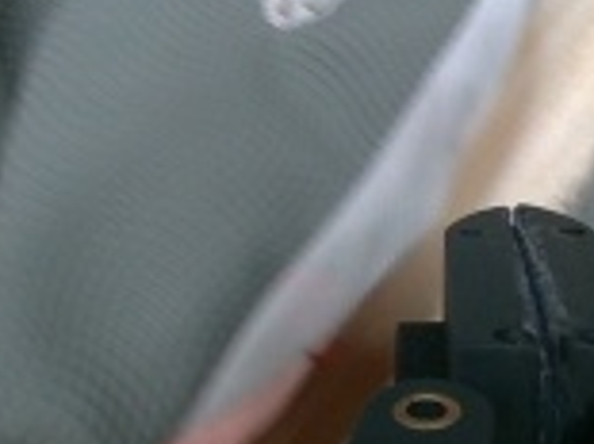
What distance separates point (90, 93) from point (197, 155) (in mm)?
15

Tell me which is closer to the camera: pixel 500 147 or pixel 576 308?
pixel 576 308

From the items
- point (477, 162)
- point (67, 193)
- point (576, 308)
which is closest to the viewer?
point (576, 308)

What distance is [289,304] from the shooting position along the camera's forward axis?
0.105 m

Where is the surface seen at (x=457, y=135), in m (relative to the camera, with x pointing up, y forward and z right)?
(0.012, 0.118, 0.023)

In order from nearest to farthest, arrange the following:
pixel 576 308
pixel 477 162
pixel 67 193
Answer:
pixel 576 308 → pixel 67 193 → pixel 477 162

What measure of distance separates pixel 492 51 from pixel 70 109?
58 millimetres

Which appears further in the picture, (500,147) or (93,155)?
(500,147)

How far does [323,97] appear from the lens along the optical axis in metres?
0.115

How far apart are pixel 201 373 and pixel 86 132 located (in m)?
0.033

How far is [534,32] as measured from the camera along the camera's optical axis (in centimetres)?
14.3

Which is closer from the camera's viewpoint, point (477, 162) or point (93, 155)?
point (93, 155)

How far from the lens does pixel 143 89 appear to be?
112 millimetres

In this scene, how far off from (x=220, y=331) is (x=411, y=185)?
0.033m

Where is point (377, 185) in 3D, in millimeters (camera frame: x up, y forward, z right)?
(5, 111, 11)

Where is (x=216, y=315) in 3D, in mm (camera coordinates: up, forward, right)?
(-11, 101, -9)

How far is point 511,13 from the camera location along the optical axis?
12.0 centimetres

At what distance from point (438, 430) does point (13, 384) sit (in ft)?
0.158

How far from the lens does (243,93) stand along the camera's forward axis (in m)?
0.114

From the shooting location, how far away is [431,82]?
0.375ft

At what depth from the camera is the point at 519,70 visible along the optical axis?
0.141 metres

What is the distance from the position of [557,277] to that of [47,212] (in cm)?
5.9

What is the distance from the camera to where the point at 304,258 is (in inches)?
4.18
